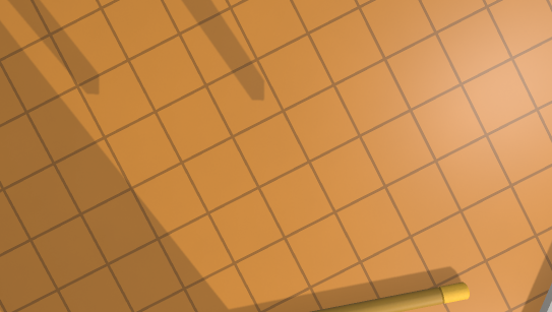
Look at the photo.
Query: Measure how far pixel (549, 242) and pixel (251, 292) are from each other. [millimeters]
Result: 154
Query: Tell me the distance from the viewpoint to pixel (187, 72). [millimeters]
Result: 188
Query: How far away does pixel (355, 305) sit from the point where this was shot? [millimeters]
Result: 161
